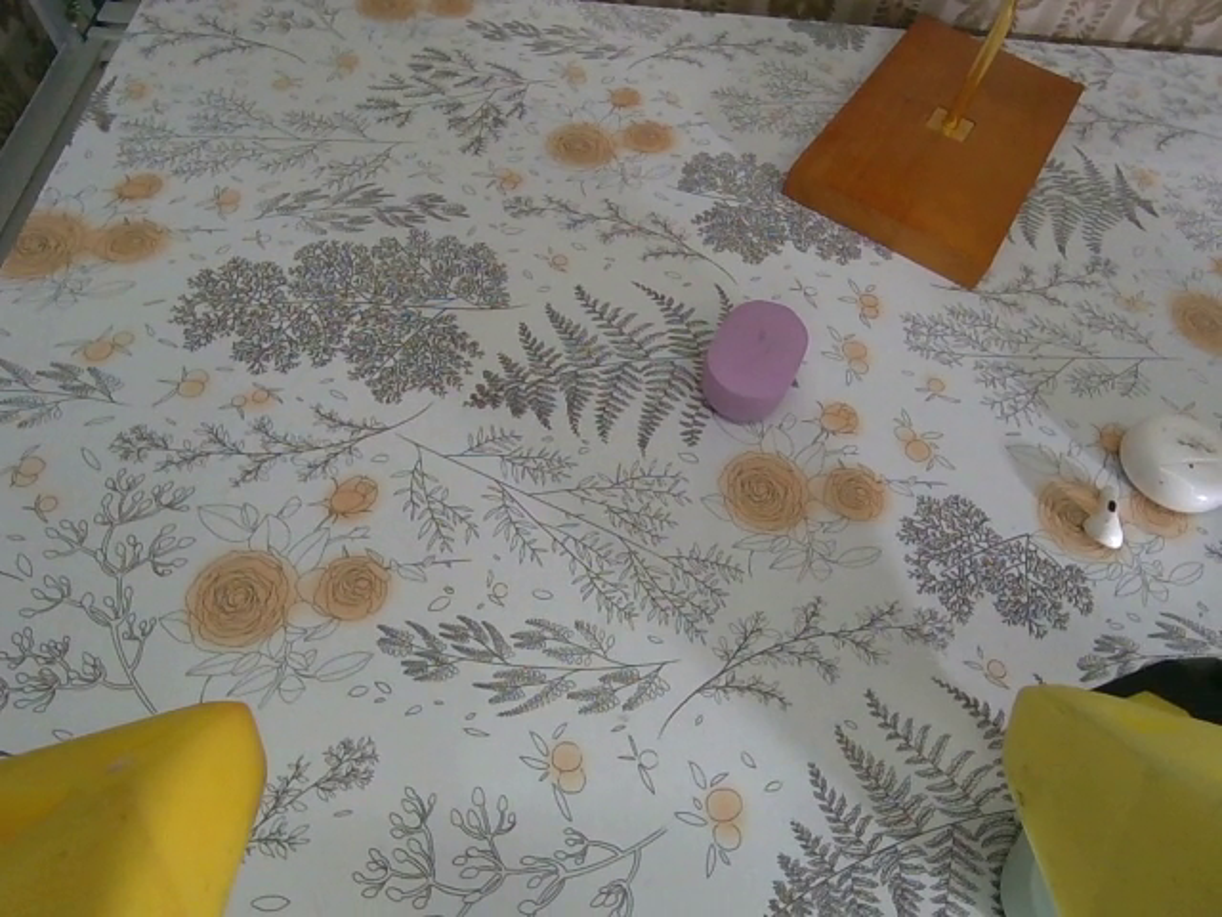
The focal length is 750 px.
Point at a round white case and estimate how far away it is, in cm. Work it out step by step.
Position in the image: (1175, 465)
Edges: (1170, 413), (1170, 509)
Size in pixels = 509 - 413 = 96 px
Physical size ~ 4.6 cm
Distance from the camera = focal length * physical size / size in pixels = 750 * 4.6 / 96 = 35.9 cm
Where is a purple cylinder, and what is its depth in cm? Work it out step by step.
Position in the image: (755, 362)
Edges: (724, 418), (780, 305)
Size in pixels = sqrt((780 - 724)**2 + (418 - 305)**2) = 126 px
Physical size ~ 6.1 cm
Distance from the camera = focal length * physical size / size in pixels = 750 * 6.1 / 126 = 36.3 cm
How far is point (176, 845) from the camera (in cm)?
7.6
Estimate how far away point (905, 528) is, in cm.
32.6
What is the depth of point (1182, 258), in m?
0.437
